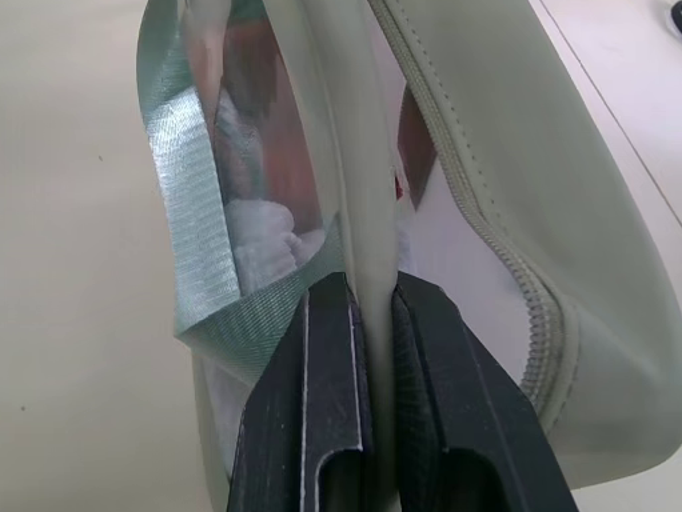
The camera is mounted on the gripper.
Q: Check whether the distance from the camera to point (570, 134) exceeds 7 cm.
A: yes
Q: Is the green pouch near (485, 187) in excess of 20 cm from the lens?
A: no
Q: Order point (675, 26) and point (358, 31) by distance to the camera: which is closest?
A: Of point (358, 31) and point (675, 26), the one nearer the lens is point (358, 31).
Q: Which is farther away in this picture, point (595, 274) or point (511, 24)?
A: Measured from the camera, the farther of point (595, 274) and point (511, 24) is point (511, 24).
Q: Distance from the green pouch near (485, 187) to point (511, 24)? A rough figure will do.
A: The green pouch near (485, 187) lies at a distance from point (511, 24) of about 5 cm.
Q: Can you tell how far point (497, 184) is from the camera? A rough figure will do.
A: Point (497, 184) appears at a camera distance of 11 cm.
